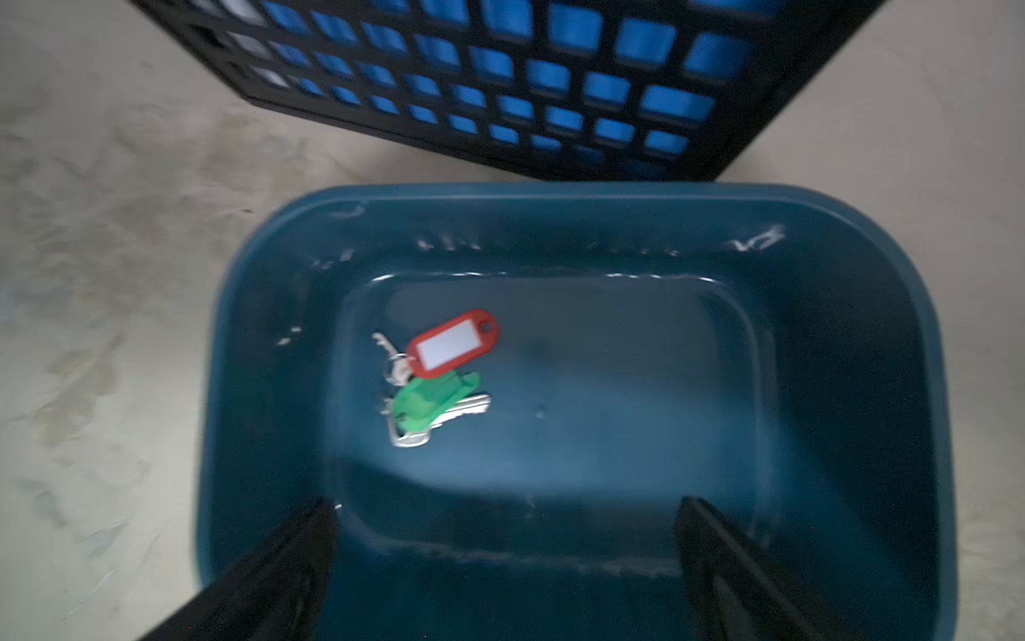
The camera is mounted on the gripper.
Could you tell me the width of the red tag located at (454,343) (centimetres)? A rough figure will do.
2
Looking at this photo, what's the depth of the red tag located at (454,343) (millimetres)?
186
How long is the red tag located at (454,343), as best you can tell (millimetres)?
49
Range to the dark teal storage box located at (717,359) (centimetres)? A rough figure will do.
18
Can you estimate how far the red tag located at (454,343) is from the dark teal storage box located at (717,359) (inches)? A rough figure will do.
5
